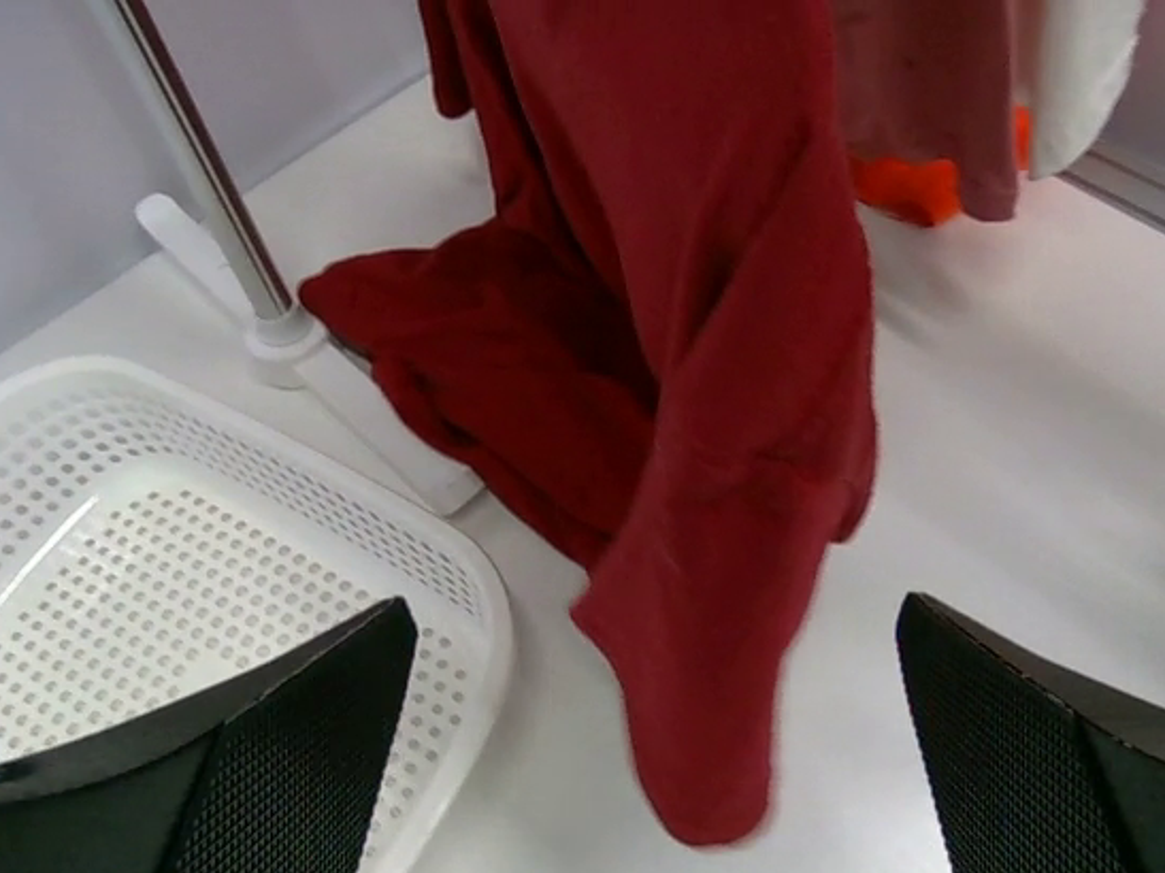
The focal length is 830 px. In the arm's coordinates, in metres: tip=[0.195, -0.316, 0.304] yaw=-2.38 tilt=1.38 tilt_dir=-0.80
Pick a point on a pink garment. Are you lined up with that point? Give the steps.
Pink garment: pixel (925, 64)
Going straight down, the gripper lands at: (701, 839)
Offset right in the image ≈ 0.141 m
Offset up in the image ≈ 0.382 m
Image right, in the arm's axes = (cos(yaw), sin(yaw)) = (cos(-2.38), sin(-2.38)) = (-0.724, -0.690)
Image up, in the arm's axes = (-sin(yaw), cos(yaw)) = (0.690, -0.724)
Move = offset right × image right + offset up × image up = 0.141 × (-0.724, -0.690) + 0.382 × (0.690, -0.724) = (0.161, -0.374) m
Target = tip + move = (0.195, -0.316) + (0.161, -0.374) = (0.356, -0.690) m
Distance to move = √(0.161² + (-0.374)²) = 0.407 m
Lined up (within 0.02 m)? 0.407 ≥ 0.02, so no
